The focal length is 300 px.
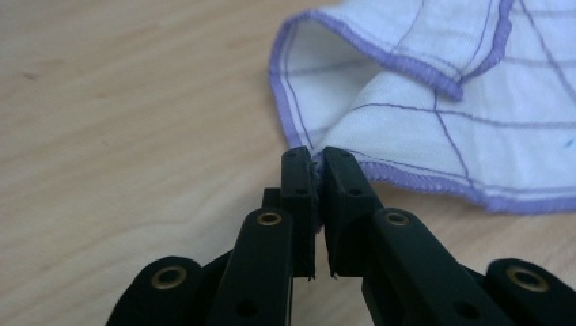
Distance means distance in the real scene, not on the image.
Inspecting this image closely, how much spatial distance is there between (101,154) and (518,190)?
0.220 meters

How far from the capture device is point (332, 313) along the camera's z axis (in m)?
0.120

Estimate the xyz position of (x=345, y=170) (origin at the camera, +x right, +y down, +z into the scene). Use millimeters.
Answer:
(18, 2, 91)

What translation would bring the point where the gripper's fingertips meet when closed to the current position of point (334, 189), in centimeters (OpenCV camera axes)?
(0.4, 0.0, -3.0)

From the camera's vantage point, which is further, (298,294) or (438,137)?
(438,137)

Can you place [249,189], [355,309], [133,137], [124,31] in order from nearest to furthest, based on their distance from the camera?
[355,309], [249,189], [133,137], [124,31]

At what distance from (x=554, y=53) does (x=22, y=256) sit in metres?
0.318

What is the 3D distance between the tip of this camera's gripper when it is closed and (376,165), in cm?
3.3

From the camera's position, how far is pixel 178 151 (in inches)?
6.49

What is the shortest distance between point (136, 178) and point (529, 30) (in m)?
0.264

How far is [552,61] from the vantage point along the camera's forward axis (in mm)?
181

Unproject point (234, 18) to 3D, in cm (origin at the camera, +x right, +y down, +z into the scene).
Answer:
(-4.1, -11.0, 22.3)

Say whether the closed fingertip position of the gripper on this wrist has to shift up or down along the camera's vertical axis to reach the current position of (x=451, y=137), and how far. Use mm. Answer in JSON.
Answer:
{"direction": "up", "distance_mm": 21}

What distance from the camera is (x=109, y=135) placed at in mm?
173

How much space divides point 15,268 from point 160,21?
0.185 meters

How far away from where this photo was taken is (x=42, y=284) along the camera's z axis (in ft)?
0.433

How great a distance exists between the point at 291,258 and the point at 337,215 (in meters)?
0.021

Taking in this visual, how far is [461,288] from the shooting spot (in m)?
0.051

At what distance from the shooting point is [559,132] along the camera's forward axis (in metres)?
0.157

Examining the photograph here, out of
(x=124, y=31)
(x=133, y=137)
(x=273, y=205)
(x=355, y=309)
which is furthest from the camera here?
(x=124, y=31)

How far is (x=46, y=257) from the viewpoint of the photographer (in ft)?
0.454

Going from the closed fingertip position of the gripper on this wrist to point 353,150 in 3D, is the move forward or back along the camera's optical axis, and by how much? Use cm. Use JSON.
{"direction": "forward", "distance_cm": 2.3}

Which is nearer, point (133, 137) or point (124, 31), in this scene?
point (133, 137)

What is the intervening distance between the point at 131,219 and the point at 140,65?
0.113 m

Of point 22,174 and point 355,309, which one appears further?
point 22,174

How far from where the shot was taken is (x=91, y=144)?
170mm

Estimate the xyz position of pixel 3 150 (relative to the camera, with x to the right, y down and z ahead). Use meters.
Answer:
(-0.167, -0.008, 0.172)
